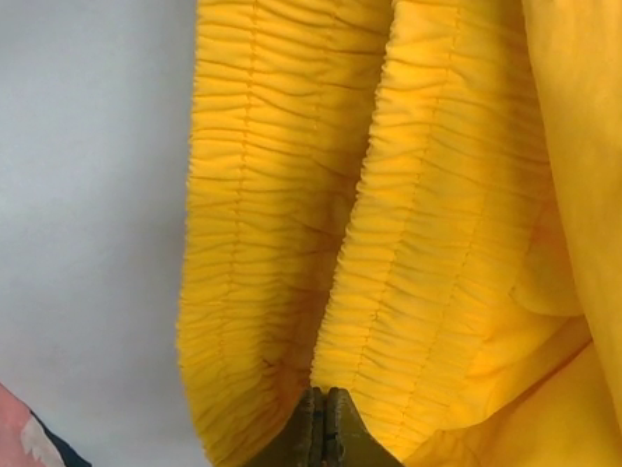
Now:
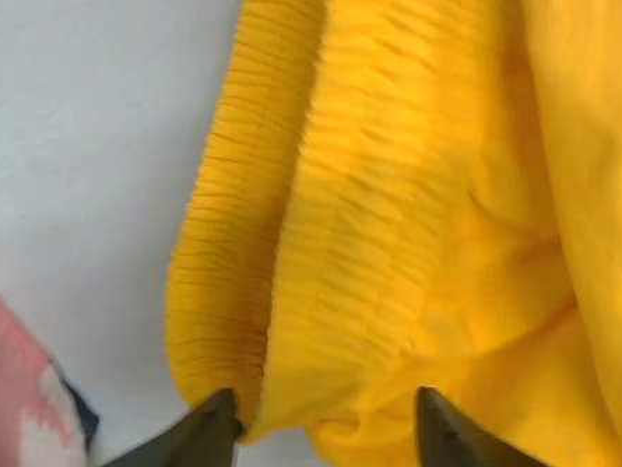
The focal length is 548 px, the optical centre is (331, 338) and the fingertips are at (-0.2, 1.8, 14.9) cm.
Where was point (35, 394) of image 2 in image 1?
[19, 452]
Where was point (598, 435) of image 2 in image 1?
out of view
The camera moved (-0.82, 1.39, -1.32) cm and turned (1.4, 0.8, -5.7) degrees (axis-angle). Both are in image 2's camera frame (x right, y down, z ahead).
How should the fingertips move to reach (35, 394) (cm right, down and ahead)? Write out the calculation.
Same point in image 1: (19, 452)
Lens distortion: small
Without the rotation = (19, 452) rotated by (-1.4, -0.8, 5.7) degrees = (-3, 435)
Disparity in y = 435 - 394 = 41 px
Pixels from centre = 435 - 338 = 97 px
Depth = (focal length * move down - pixels from centre * move ahead) / disparity = (548 * 1.39 - 97 * (-1.32)) / 41 = (761.72 - (-128.04)) / 41 = 889.76 / 41 = 21.7 cm
Right of the camera ~ -11.9 cm
Down from the camera ~ 2.3 cm
From the fingertips = (right, down, depth) - fingertips = (-11.9, 2.3, 21.7) - (-0.2, 1.8, 14.9) = (-11.7, 0.5, 6.8) cm
If I closed now, would that point be between the fingertips? no
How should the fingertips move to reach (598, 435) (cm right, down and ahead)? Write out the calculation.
Same point in image 1: out of view, so can't triangulate
Estimated depth ~ 15.5 cm
Right of the camera = (x - centre x) * depth / focal length = (598 - 331) * 15.5 / 548 = 7.6 cm
Down from the camera = (y - centre y) * depth / focal length = (435 - 338) * 15.5 / 548 = 2.7 cm
From the fingertips = (right, down, depth) - fingertips = (7.6, 2.7, 15.5) - (-0.2, 1.8, 14.9) = (7.8, 0.9, 0.6) cm
If I closed now, would that point be between the fingertips? no
